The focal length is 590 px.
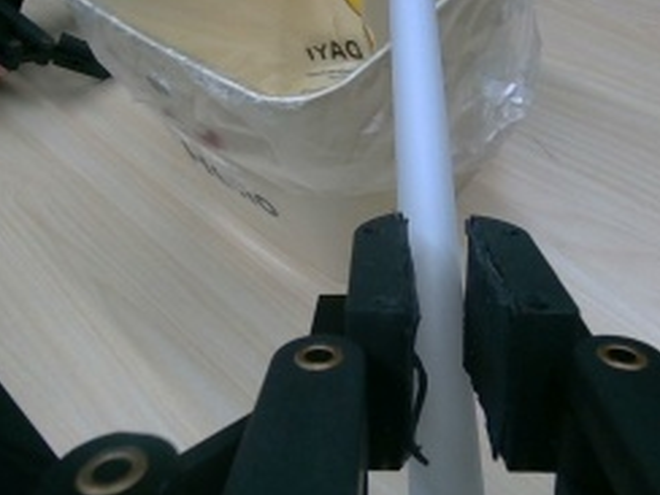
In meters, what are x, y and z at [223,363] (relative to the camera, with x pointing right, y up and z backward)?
(-0.053, -0.059, -0.308)

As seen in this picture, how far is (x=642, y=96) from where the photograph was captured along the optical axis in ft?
1.14

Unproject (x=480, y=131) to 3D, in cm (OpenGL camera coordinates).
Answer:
(6.8, 5.3, -25.9)

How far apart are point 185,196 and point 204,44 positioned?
9.4 cm

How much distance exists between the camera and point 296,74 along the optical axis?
392 millimetres

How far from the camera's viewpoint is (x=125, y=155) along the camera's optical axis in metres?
0.40

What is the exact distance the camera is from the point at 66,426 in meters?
0.31

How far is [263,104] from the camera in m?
0.19

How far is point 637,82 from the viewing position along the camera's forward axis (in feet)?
1.16

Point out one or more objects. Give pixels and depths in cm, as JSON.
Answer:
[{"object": "rod", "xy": [417, 104], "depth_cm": 14.2}, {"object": "tub", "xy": [315, 136], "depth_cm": 20.2}]

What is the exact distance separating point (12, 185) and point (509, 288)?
0.40 meters

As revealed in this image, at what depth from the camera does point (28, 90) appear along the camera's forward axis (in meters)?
0.45

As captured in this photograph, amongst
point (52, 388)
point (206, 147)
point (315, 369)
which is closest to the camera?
point (315, 369)

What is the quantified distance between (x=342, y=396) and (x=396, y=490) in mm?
215

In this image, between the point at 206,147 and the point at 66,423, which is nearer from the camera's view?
the point at 206,147

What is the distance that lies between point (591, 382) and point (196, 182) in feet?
1.10

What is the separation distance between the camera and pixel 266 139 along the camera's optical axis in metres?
0.21

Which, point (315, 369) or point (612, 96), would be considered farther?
point (612, 96)
